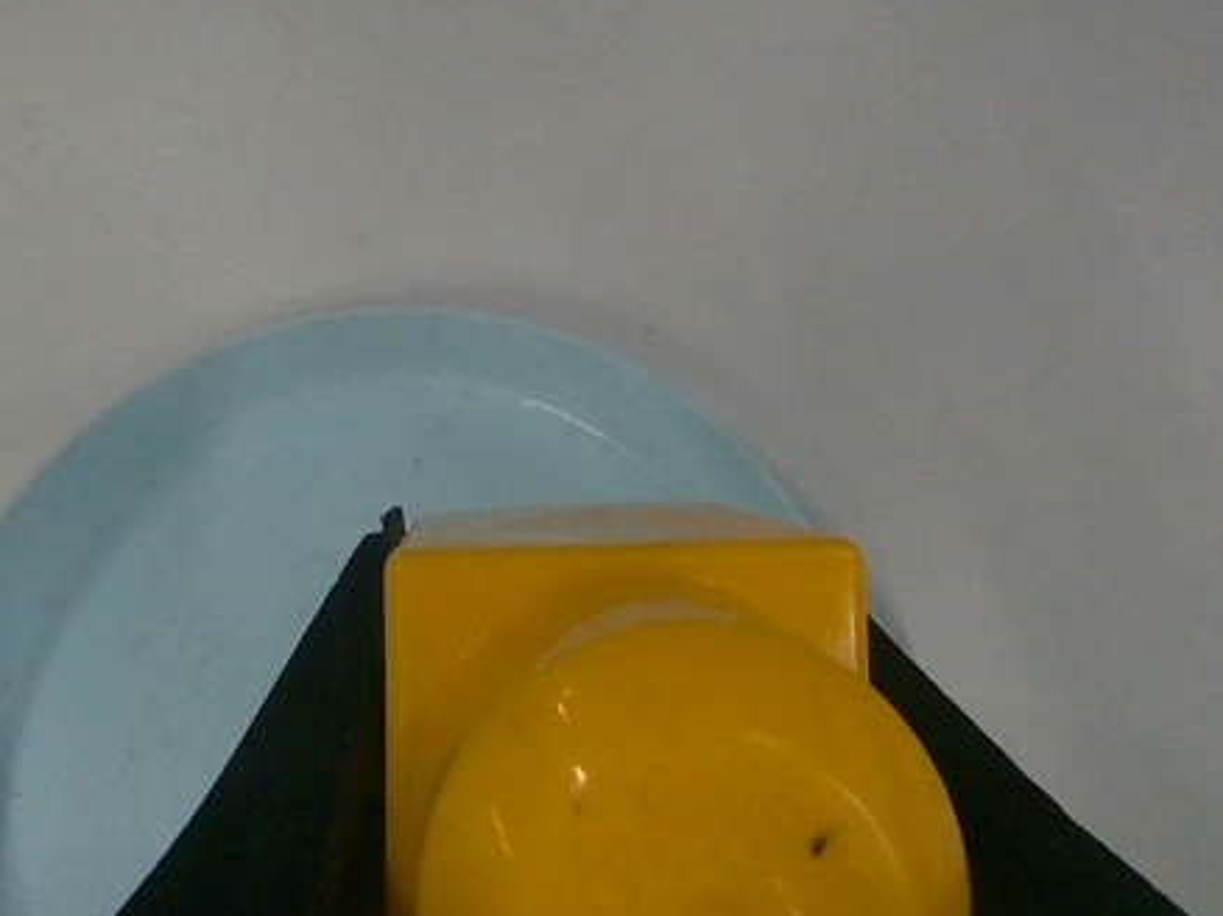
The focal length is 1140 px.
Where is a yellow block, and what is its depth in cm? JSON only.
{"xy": [654, 769], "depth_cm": 5.8}
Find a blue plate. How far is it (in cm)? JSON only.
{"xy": [107, 649], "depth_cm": 22.4}
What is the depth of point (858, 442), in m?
0.250
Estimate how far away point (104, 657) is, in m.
0.223
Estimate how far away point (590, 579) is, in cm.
7.3
